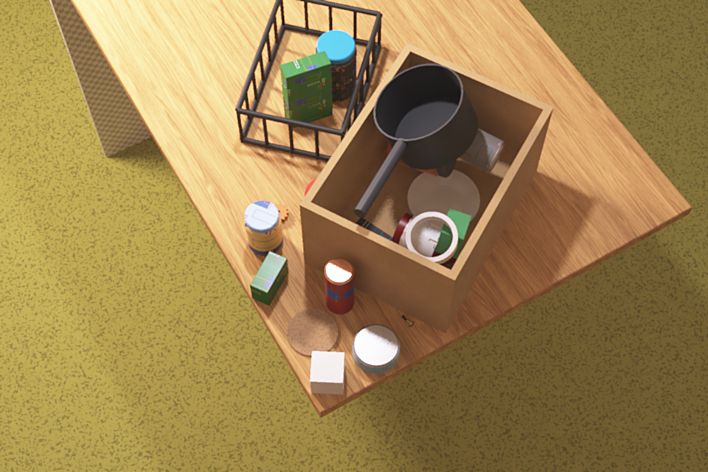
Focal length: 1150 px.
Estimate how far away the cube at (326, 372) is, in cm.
205.4
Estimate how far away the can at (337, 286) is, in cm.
202.2
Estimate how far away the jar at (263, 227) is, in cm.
213.6
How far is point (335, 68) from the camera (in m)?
2.247
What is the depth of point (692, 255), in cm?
325.2
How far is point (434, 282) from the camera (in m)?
1.963
